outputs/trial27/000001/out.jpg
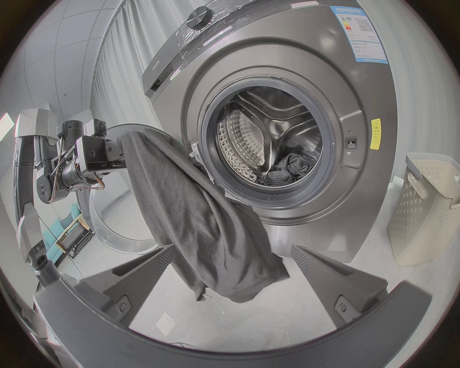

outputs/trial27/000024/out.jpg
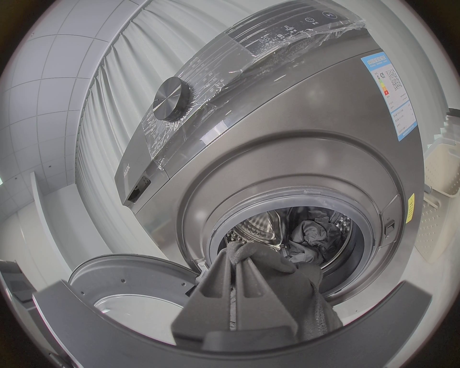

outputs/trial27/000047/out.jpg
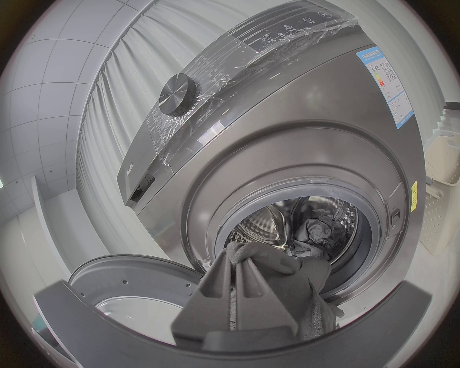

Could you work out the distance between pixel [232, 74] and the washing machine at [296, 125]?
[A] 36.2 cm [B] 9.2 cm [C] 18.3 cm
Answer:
B
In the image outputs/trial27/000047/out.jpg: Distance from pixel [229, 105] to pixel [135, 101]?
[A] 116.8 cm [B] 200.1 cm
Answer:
A
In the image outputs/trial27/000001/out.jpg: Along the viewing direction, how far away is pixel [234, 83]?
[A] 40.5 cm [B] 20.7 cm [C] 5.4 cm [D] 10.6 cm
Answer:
B
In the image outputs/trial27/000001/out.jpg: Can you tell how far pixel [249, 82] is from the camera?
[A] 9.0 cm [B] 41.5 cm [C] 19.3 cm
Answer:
C
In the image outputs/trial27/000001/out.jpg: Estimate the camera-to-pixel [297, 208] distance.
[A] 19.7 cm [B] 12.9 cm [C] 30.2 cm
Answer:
C
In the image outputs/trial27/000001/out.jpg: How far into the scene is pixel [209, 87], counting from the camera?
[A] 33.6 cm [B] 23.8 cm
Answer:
B
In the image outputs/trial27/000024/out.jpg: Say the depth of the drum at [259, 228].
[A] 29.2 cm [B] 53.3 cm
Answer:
B
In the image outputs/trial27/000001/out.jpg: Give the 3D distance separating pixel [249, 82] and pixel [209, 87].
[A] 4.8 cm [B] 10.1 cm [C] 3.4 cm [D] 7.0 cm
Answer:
B
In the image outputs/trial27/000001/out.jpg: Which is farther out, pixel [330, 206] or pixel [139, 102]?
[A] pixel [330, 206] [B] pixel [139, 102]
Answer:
B
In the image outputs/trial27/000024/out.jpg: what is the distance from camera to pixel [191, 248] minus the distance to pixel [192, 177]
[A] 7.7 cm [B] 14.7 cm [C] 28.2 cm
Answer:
A
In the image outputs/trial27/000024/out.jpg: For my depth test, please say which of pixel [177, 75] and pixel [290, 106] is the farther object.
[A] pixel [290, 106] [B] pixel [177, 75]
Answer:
B
